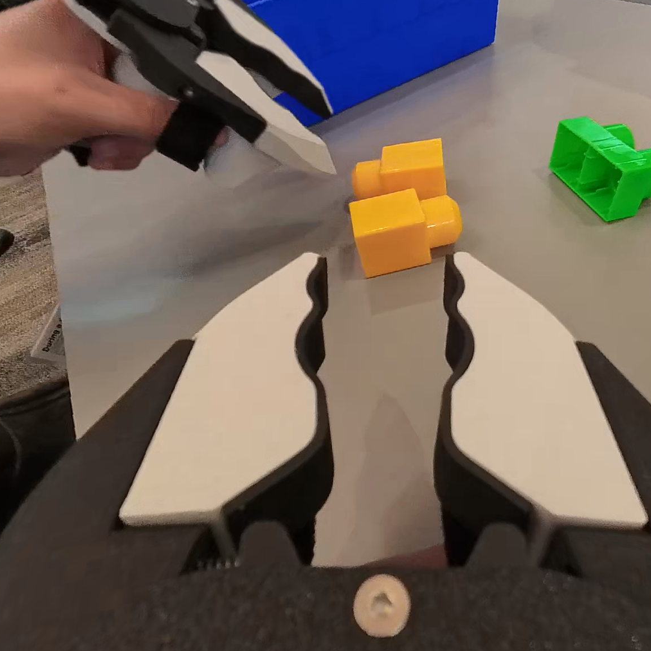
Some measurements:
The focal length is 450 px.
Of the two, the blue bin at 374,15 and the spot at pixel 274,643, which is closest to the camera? The spot at pixel 274,643, I think.
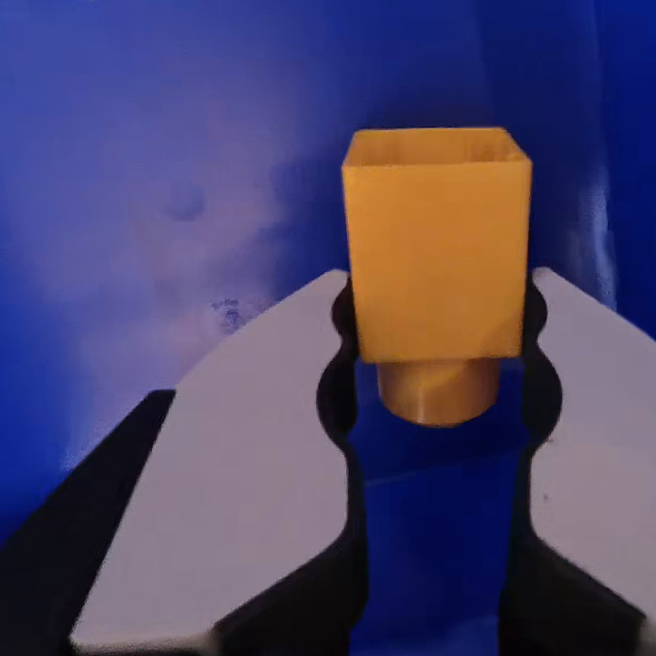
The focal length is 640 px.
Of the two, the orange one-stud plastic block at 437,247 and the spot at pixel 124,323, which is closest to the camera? The orange one-stud plastic block at 437,247, I think.
